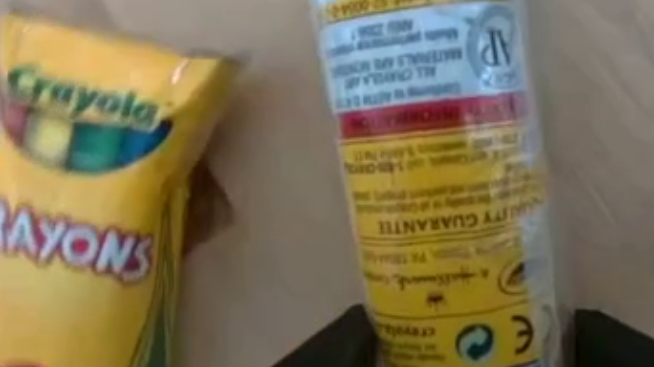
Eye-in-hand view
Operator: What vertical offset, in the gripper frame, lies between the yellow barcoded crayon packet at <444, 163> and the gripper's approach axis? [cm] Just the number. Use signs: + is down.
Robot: -3.3
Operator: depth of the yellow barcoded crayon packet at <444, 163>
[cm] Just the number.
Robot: 8.6
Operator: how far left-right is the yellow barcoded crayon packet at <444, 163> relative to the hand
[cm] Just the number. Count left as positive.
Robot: 0.5
